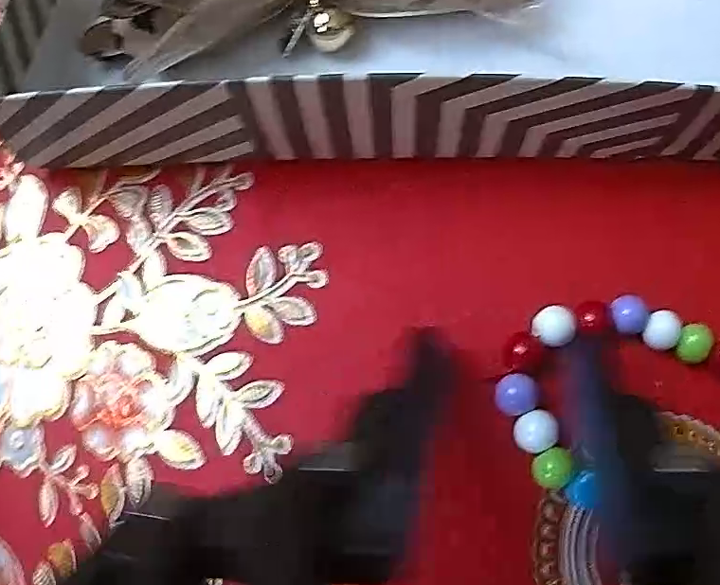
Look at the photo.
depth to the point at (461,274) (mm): 138
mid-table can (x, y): No mid-table can visible.
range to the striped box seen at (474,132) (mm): 130
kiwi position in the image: No kiwi visible.
